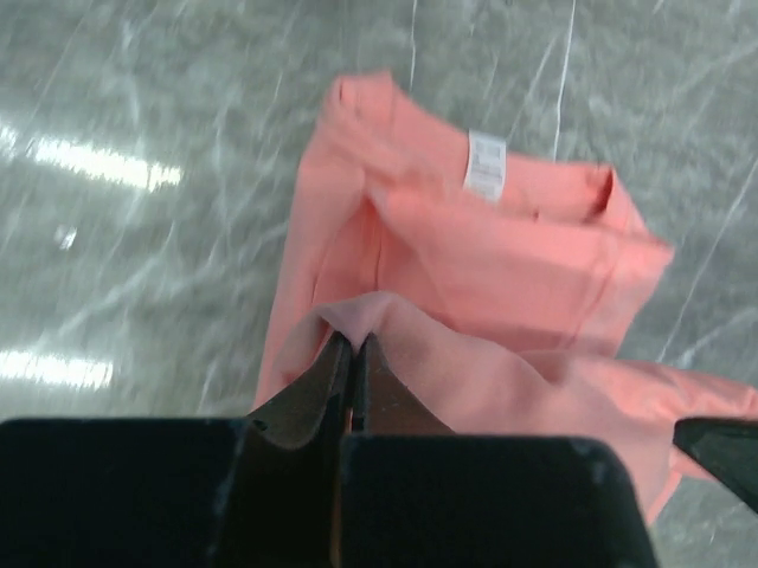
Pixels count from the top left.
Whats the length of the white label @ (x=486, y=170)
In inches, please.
1.4 in
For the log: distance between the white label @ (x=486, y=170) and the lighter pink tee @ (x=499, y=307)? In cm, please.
7.7 cm
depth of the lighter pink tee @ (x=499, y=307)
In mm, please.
268 mm
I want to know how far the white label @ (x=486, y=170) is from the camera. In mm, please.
254 mm
